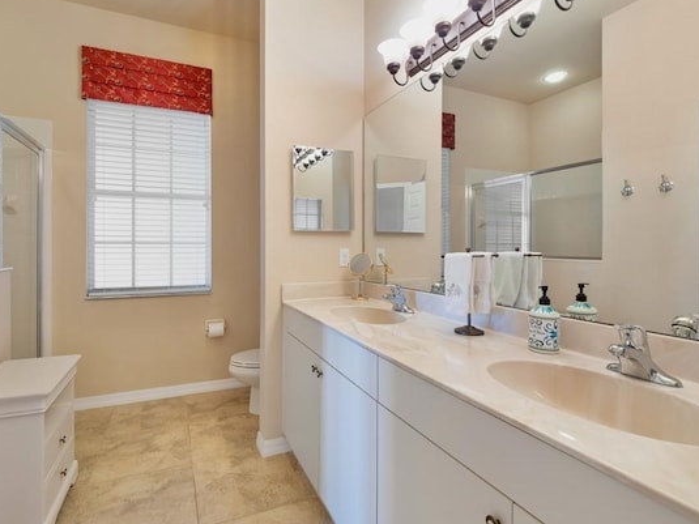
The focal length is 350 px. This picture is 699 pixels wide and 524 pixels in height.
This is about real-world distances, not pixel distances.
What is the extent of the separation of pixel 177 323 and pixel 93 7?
2386 mm

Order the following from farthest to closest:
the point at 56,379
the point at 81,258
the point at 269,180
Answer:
the point at 81,258, the point at 269,180, the point at 56,379

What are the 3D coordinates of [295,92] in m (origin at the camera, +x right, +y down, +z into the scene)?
(-0.32, -0.98, 1.97)

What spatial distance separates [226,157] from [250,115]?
0.41 m

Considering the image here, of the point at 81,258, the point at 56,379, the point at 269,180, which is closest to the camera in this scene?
the point at 56,379

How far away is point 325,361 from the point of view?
1.44 meters

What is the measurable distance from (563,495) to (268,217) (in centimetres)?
167

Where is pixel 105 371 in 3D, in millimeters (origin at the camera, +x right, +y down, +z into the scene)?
(-1788, 798, 2457)

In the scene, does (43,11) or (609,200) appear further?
(43,11)

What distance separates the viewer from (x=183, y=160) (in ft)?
8.75

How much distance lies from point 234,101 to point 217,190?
76cm

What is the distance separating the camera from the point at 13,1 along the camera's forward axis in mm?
2154

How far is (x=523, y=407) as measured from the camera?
0.72 m

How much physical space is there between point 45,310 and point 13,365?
2.99 feet

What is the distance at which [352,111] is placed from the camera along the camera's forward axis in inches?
85.4

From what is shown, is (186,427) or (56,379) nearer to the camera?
(56,379)

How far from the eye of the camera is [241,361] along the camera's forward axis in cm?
230

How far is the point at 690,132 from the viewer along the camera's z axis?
0.90 metres

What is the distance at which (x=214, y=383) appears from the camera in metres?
2.80

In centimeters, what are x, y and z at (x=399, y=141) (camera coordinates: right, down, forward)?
(27, -67, 194)

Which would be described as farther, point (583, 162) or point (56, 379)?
point (56, 379)

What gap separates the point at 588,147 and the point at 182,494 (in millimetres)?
2138

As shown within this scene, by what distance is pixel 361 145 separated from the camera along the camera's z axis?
2.20 meters
